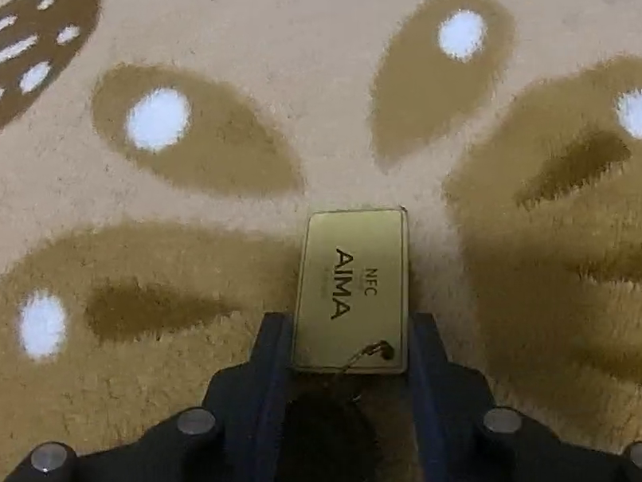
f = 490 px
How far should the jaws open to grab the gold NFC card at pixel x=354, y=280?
3.0 cm
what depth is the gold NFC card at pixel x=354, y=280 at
13.0 cm
